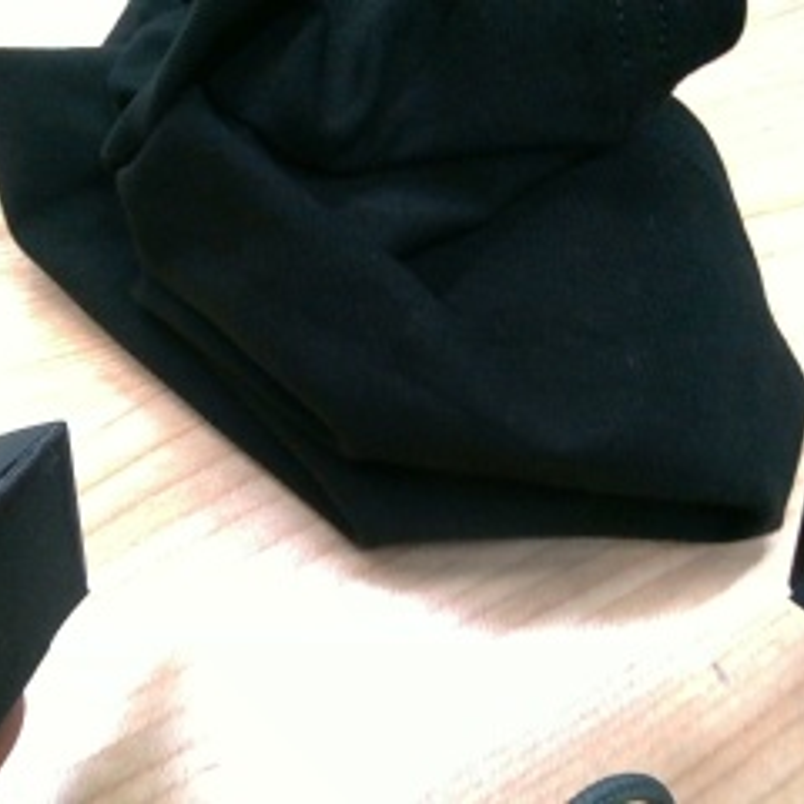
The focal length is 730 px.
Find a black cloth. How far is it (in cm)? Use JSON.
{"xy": [376, 206], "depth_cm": 11.8}
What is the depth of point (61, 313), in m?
0.160
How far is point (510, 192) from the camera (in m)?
0.120
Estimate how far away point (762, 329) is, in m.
0.125
